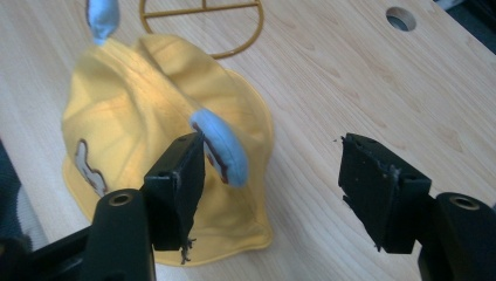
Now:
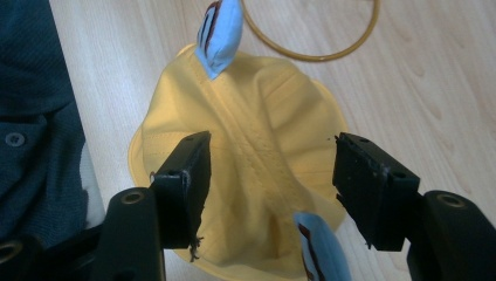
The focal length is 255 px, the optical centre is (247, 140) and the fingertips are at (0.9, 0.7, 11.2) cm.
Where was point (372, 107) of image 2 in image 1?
[281, 80]
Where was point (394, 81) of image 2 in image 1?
[293, 57]
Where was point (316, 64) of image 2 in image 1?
[224, 59]
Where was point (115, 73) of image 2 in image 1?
[40, 107]
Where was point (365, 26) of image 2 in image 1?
[256, 24]
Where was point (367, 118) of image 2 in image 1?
[280, 90]
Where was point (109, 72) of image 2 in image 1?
[33, 107]
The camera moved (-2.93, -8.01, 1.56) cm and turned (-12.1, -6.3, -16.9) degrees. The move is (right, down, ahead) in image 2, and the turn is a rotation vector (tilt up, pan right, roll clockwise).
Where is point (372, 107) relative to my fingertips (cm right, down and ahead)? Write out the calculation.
Match in image 1: (281, 80)
Lens distortion: small
With the camera's turn undone = (281, 80) rotated by (12.1, 6.3, 16.9) degrees = (340, 36)
Disparity in y = 36 - 107 = -71 px
Pixels from centre = 36 - 140 = -104 px
Depth = (focal length · move down - pixels from centre · move ahead) / disparity = (255 · (-8.01) - (-104) · 1.56) / (-71) = (-2042.55 - (-162.24)) / (-71) = -1880.31 / (-71) = 26.5 cm
Right of the camera = (x - centre x) · depth / focal length = (372 - 247) · 26.5 / 255 = 13.0 cm
Down from the camera = (y - centre y) · depth / focal length = (107 - 140) · 26.5 / 255 = -3.4 cm
Offset = (right, down, depth) - fingertips = (13.0, -3.4, 26.5) - (0.9, 0.7, 11.2) = (12.1, -4.1, 15.3) cm
Would the fingertips close on that exact spot? no
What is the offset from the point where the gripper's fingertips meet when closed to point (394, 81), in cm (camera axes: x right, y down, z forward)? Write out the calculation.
Match in image 1: (293, 57)
Lens distortion: small
With the camera's turn undone = (293, 57) rotated by (12.1, 6.3, 16.9) degrees = (362, 13)
Disparity in y = 13 - 81 = -68 px
Pixels from centre = 13 - 140 = -127 px
Depth = (focal length · move down - pixels from centre · move ahead) / disparity = (255 · (-8.01) - (-127) · 1.56) / (-68) = (-2042.55 - (-198.12)) / (-68) = -1844.43 / (-68) = 27.1 cm
Right of the camera ≈ 15.8 cm
Down from the camera ≈ -6.3 cm
Offset = (right, down, depth) - fingertips = (15.8, -6.3, 27.1) - (0.9, 0.7, 11.2) = (14.9, -7.0, 15.9) cm
Would the fingertips close on that exact spot? no
